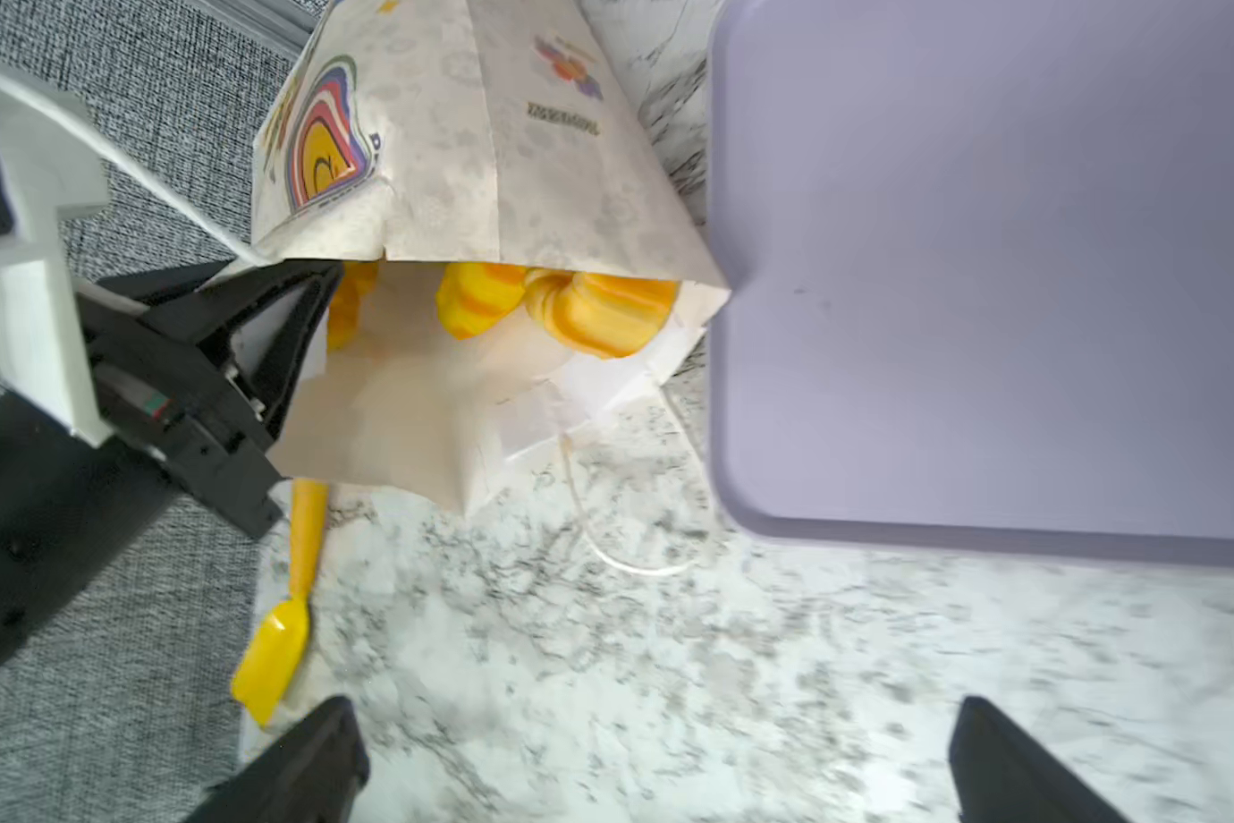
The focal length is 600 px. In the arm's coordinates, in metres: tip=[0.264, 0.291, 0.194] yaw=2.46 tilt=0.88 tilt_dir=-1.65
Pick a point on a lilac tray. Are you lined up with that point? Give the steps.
Lilac tray: pixel (1130, 139)
Going straight down, the gripper lands at: (912, 614)
Offset right in the picture ~ 0.092 m
Offset up in the picture ~ 0.160 m
Picture right, in the arm's axes = (cos(yaw), sin(yaw)) = (cos(2.46), sin(2.46)) = (-0.777, 0.630)
Picture up, in the arm's axes = (-sin(yaw), cos(yaw)) = (-0.630, -0.777)
Move = offset right * picture right + offset up * picture up = 0.092 * (-0.777, 0.630) + 0.160 * (-0.630, -0.777) = (-0.172, -0.066) m
Target = tip + move = (0.264, 0.291) + (-0.172, -0.066) = (0.092, 0.225) m
Length of the move = sqrt((-0.172)**2 + (-0.066)**2) = 0.184 m
Lined up (within 0.02 m)? 0.184 >= 0.02, so no
